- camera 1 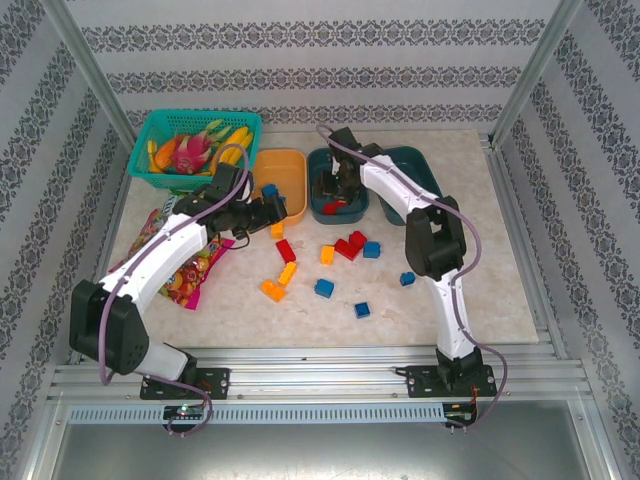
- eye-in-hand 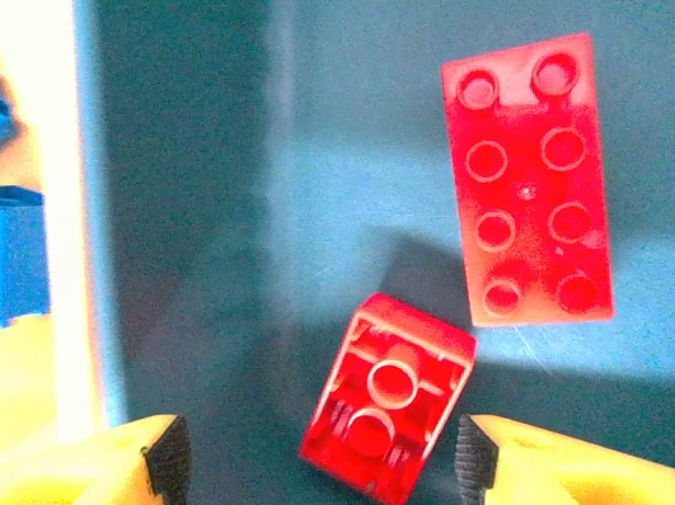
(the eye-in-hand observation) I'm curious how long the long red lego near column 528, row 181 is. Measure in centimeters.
6.3 centimetres

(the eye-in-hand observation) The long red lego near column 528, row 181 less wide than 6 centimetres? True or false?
True

